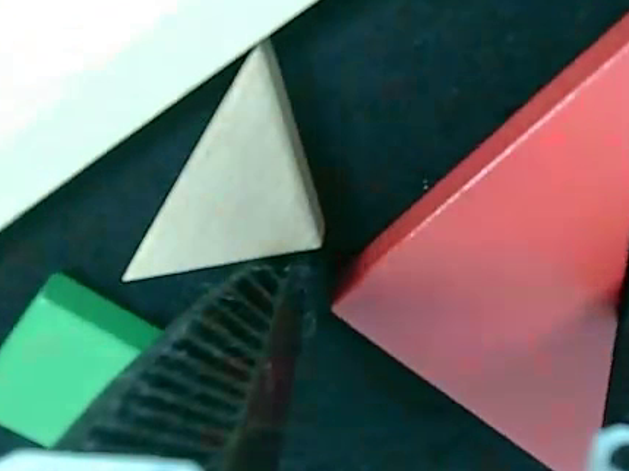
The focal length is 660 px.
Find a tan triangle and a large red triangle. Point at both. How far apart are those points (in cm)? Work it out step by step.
Tan triangle: at (234, 192), depth ≈ 10.7 cm
Large red triangle: at (520, 287), depth ≈ 10.9 cm
Gap in the image plane ≈ 4.9 cm
Depth gap = 10.9 - 10.7 = 0.2 cm
Total distance = √(gap in the image plane² + depth gap²) = √(4.9² + 0.2²) = 4.9 cm
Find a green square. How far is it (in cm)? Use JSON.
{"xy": [51, 353], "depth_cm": 12.1}
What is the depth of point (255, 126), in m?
0.101
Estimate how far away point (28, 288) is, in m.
0.123
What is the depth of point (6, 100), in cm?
10.2
